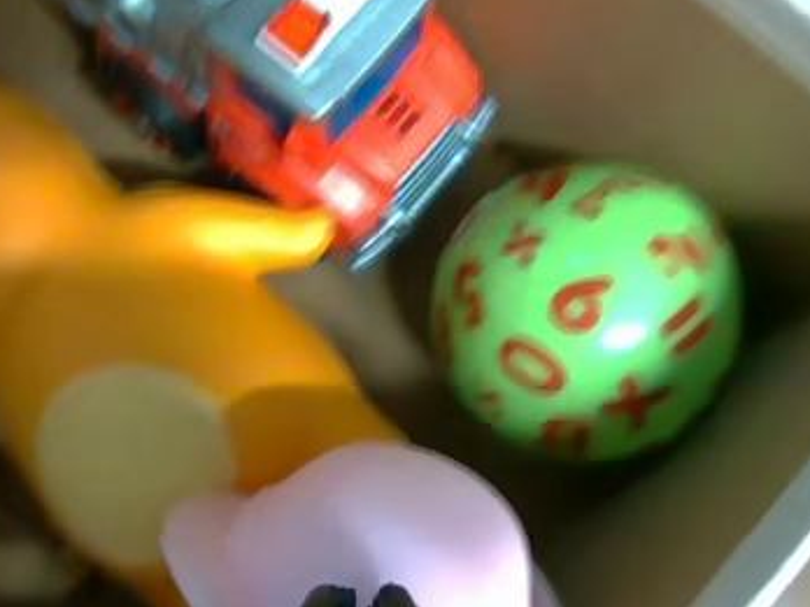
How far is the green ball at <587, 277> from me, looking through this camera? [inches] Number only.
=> 5.7
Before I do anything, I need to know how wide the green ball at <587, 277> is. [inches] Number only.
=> 2.5
